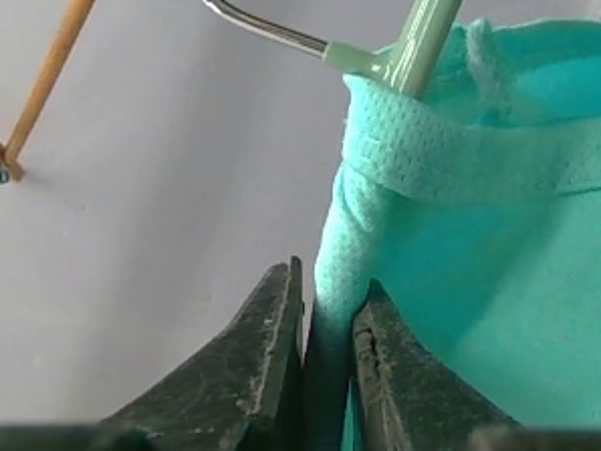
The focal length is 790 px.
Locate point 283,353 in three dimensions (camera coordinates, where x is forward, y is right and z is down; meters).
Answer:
(0.106, -0.002, 0.017)

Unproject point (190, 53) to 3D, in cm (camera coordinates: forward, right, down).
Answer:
(56.0, -7.7, -12.2)

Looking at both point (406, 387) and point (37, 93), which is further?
point (37, 93)

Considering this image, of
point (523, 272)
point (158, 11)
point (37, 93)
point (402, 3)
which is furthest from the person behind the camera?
point (402, 3)

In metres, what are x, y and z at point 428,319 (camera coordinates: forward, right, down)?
(0.156, 0.025, 0.018)

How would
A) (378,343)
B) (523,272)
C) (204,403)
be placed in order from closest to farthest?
(204,403)
(378,343)
(523,272)

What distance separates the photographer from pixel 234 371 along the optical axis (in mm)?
98

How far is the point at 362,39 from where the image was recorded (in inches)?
23.19

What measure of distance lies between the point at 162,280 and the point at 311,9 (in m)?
0.227

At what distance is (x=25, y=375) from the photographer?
571mm

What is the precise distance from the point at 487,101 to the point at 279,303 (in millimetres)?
53

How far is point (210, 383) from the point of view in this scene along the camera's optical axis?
94 mm

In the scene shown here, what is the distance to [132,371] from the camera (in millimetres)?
591

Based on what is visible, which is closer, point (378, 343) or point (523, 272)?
point (378, 343)

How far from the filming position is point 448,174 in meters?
0.133

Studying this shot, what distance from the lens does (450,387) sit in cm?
9.2

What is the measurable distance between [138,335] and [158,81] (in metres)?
0.185

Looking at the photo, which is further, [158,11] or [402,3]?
[402,3]

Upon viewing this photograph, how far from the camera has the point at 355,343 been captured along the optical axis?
0.377ft

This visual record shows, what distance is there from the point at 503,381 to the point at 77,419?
0.484m

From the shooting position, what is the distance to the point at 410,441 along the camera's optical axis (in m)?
0.073

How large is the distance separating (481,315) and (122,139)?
0.439 meters

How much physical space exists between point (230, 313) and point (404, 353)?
1.657ft
